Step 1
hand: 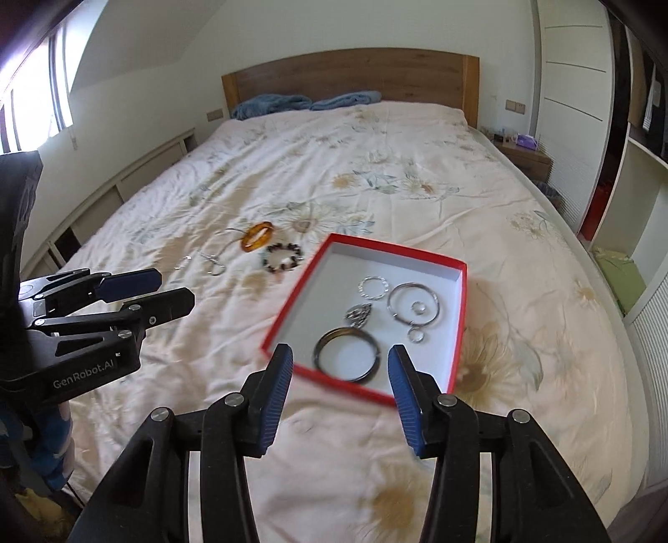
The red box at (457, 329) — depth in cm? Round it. Approx. 28 cm
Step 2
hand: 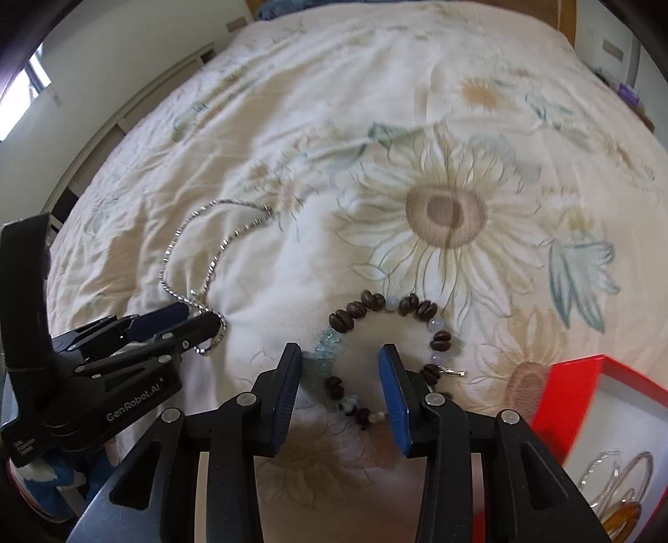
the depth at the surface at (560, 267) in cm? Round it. Approx. 11 cm
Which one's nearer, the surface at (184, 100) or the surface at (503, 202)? The surface at (503, 202)
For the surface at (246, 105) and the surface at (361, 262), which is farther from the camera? The surface at (246, 105)
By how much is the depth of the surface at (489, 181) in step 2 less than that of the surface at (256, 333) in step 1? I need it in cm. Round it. 18 cm
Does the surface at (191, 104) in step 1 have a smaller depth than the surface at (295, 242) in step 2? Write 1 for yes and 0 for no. 0
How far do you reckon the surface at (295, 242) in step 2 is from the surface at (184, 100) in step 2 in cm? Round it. Approx. 67 cm
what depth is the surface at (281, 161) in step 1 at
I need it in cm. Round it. Approx. 76 cm
